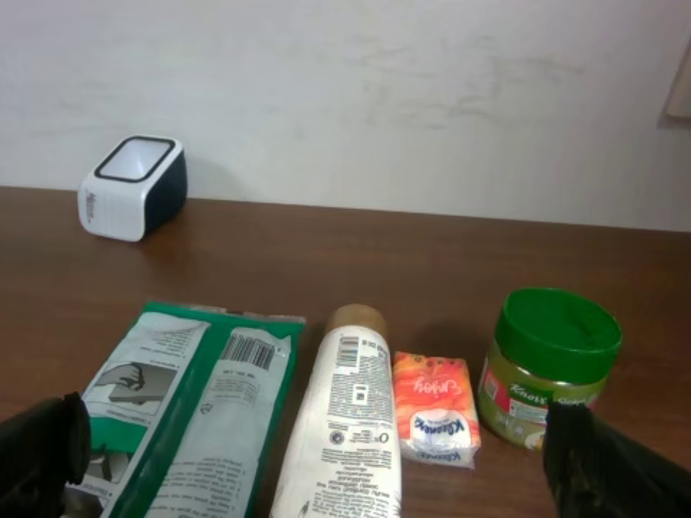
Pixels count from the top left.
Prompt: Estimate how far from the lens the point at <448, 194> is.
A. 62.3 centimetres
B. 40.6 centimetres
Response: A.

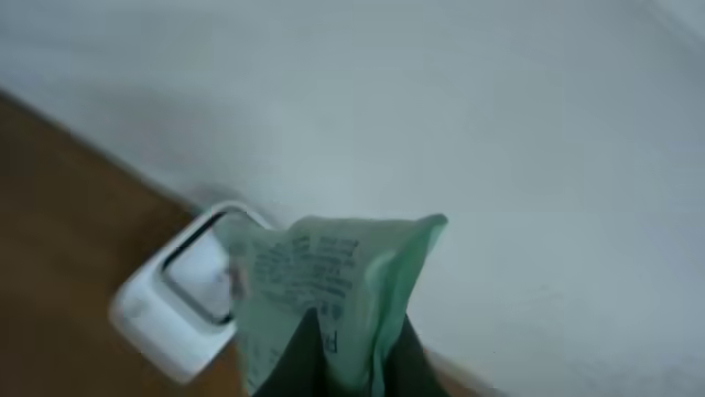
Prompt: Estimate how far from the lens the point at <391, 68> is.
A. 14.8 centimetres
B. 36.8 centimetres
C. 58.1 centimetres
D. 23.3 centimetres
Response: D.

